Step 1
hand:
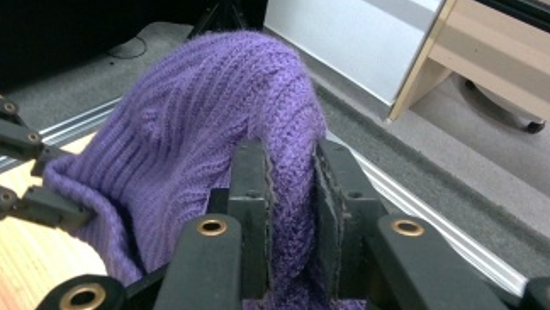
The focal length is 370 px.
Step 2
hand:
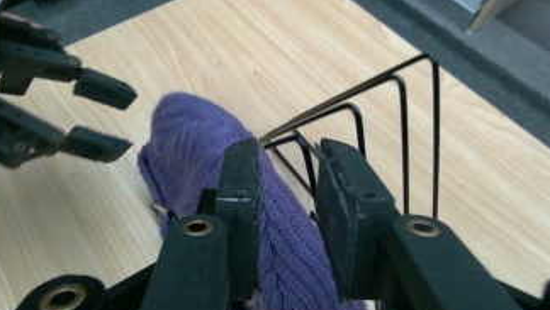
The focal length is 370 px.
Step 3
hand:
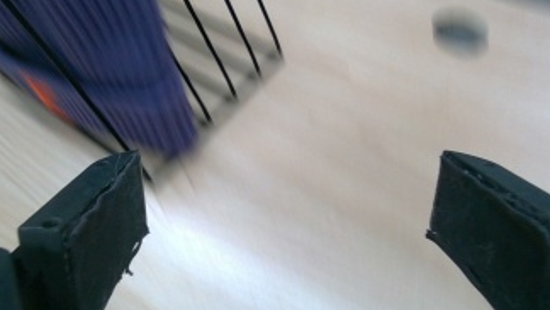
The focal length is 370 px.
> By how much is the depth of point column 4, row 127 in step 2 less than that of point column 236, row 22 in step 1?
127.5 cm
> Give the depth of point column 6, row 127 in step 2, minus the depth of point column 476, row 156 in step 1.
-127.4 cm
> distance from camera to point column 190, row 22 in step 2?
44.9 cm
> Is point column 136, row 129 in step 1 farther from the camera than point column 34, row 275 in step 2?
nope
